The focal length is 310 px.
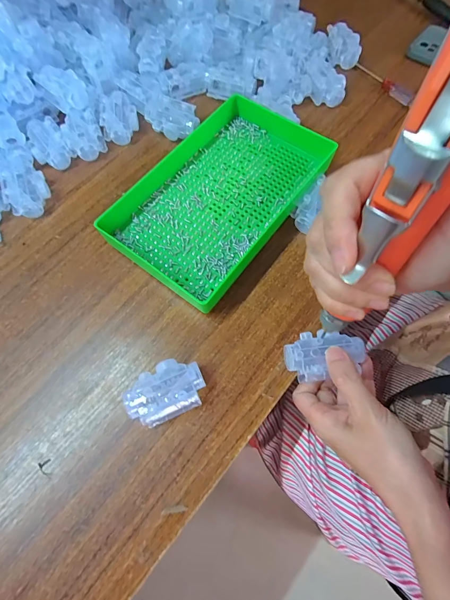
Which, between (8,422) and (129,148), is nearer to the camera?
(8,422)

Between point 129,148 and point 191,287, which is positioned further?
point 129,148

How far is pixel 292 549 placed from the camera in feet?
2.62

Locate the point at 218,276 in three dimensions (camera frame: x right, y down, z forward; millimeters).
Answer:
(-7, -25, 320)

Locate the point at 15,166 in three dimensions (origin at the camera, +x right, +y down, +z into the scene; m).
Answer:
(-0.242, -0.154, 0.357)

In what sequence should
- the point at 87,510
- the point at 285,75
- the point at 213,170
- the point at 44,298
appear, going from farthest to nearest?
1. the point at 285,75
2. the point at 213,170
3. the point at 44,298
4. the point at 87,510

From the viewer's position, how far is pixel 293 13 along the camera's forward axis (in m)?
0.45

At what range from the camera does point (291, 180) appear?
364 mm

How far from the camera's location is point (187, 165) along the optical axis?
37.2 cm

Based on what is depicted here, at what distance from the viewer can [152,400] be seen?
262 mm

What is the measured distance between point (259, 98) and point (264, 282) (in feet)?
0.83

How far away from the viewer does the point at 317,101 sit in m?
0.42

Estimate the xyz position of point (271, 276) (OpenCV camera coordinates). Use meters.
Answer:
(0.050, -0.025, 0.335)

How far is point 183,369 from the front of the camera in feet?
0.90

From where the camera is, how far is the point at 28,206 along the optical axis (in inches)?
13.64

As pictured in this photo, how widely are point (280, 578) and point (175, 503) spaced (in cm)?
77.4

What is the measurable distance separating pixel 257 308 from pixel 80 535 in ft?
0.81

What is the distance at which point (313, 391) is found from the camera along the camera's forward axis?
0.29m

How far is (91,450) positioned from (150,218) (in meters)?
0.24

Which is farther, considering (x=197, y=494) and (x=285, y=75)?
(x=285, y=75)

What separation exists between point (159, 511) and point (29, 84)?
18.96 inches

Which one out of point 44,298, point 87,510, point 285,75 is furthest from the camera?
point 285,75

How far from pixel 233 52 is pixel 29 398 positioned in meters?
0.50
